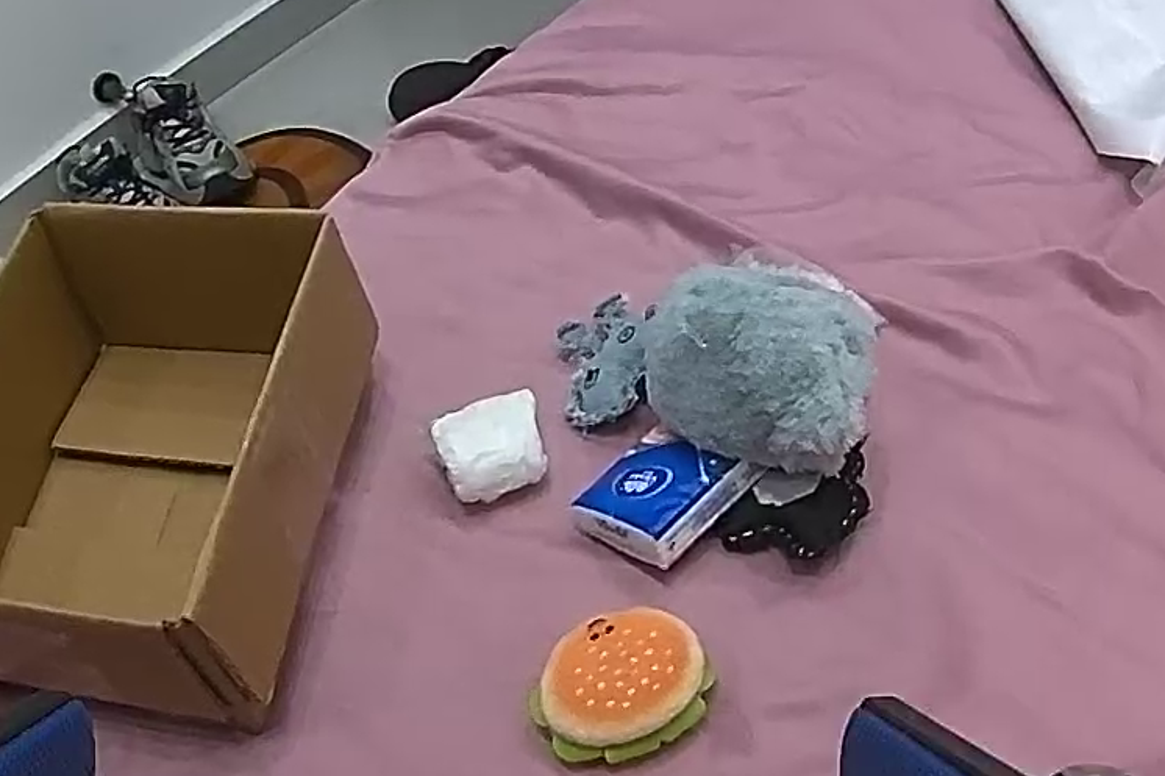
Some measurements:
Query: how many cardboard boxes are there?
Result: there is one cardboard box.
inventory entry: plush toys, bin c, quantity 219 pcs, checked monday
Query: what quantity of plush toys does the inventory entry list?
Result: 219 pcs
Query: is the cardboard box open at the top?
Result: yes, it's open
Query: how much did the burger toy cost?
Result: i can't tell its price from a photo.
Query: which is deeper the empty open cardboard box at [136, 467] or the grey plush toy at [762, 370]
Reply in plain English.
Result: The empty open cardboard box is farther.
